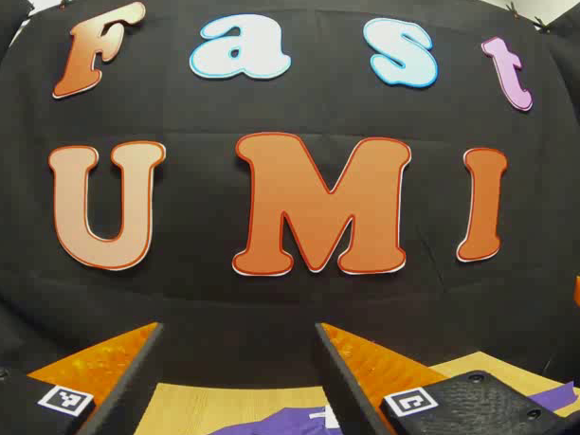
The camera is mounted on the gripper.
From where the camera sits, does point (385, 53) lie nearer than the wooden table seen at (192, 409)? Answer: nope
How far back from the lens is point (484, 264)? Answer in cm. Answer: 68.1 cm
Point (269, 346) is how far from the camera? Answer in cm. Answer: 66.2 cm
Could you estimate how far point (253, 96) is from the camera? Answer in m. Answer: 0.624 m
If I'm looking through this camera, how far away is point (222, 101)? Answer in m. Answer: 0.617 m
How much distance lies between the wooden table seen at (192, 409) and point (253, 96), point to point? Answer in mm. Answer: 854 mm
